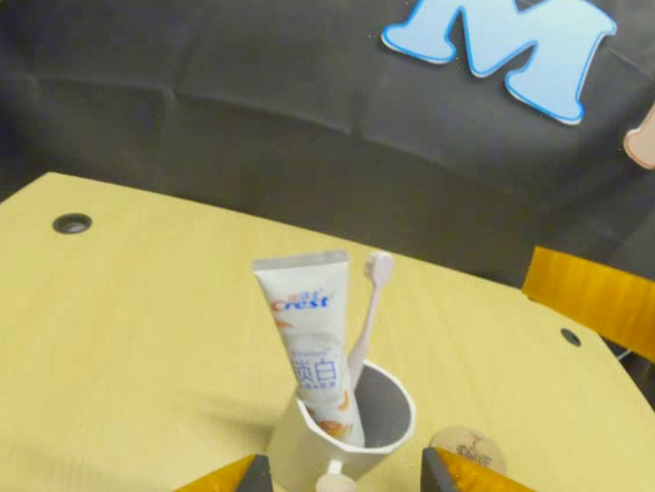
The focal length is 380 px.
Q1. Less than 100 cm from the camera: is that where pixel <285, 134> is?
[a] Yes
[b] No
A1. a

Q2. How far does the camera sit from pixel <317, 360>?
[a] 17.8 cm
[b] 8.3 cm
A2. a

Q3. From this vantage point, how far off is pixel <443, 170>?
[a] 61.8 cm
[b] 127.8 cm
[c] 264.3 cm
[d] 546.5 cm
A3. a

